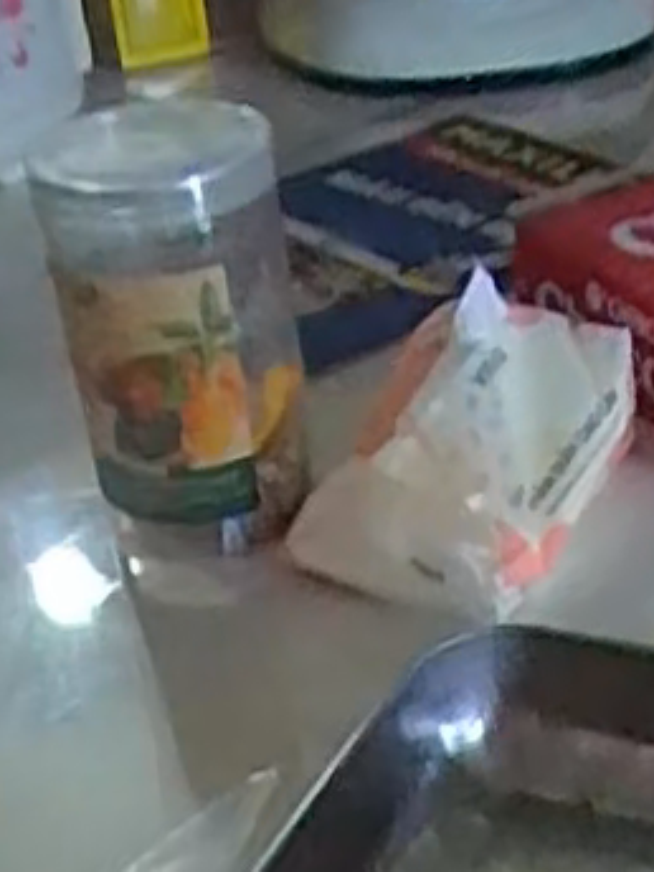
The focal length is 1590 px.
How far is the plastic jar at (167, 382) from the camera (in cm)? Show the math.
Opposite edges: (140, 99), (213, 606)
Actual size ≈ 18.8 cm
Size in the image = √((213 - 140)² + (606 - 99)²) = 512 px
Depth = focal length × actual size / size in the image = 1590 × 18.8 / 512 = 58.4 cm
